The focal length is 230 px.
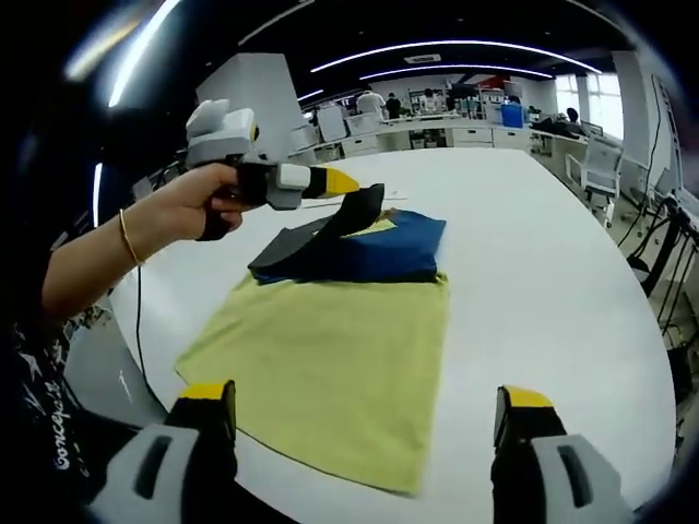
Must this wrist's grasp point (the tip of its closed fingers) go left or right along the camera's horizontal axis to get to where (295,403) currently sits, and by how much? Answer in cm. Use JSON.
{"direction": "left", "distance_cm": 7.6}

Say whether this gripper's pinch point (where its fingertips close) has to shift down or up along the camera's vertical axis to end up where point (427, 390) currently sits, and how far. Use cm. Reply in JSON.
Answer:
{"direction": "down", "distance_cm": 4.2}

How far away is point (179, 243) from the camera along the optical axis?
2.756 ft

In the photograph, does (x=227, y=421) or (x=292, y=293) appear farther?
(x=292, y=293)

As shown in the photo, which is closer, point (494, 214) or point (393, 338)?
point (393, 338)

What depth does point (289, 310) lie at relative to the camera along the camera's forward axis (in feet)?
0.982

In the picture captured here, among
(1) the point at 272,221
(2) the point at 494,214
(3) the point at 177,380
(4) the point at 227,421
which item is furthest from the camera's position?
(1) the point at 272,221

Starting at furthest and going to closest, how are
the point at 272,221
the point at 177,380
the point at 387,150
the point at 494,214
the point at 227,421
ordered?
the point at 387,150 → the point at 272,221 → the point at 494,214 → the point at 177,380 → the point at 227,421

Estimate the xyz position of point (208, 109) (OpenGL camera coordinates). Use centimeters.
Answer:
(-13.5, 15.0, -12.7)

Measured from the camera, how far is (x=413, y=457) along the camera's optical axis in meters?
0.136

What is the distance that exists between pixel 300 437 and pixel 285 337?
126mm

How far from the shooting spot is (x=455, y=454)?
0.420 ft

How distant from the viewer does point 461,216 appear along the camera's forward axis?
38.4 cm

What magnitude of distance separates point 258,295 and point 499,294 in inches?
13.57

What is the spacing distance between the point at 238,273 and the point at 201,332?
0.151m

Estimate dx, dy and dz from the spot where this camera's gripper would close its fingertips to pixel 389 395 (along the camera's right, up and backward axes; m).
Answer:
(0.014, -0.047, -0.056)

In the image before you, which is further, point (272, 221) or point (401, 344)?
point (272, 221)

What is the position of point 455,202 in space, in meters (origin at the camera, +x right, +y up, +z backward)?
(0.196, 0.159, -0.430)

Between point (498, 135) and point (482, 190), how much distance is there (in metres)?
1.881

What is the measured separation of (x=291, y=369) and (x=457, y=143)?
231.7 cm

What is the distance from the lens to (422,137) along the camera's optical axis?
12.747 feet

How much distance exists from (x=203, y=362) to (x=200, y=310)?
142mm

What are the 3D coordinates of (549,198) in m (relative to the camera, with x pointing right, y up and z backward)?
(0.436, 0.188, -0.375)

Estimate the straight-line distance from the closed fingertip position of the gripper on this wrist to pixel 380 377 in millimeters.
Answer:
81

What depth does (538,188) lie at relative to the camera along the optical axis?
0.421 meters

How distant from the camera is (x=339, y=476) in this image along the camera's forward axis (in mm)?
135

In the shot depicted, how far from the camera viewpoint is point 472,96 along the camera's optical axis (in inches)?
143.79
